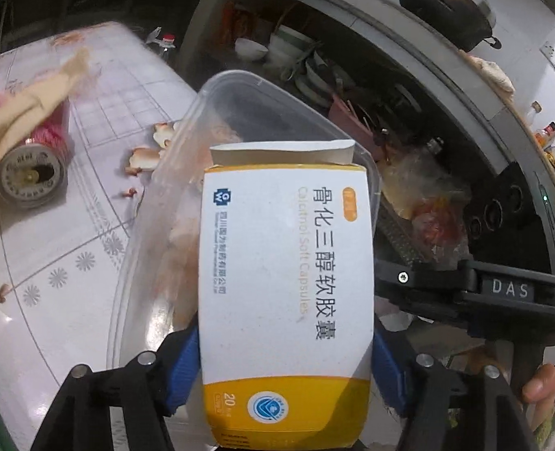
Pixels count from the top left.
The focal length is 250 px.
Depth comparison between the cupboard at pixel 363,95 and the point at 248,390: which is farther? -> cupboard at pixel 363,95
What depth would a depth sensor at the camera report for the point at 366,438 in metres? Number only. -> 0.571
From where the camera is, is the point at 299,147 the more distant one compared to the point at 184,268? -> No.
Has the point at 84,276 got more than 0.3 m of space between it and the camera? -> No.
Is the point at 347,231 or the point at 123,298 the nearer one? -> point at 347,231
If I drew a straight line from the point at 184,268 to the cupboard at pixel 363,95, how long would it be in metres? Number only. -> 0.825
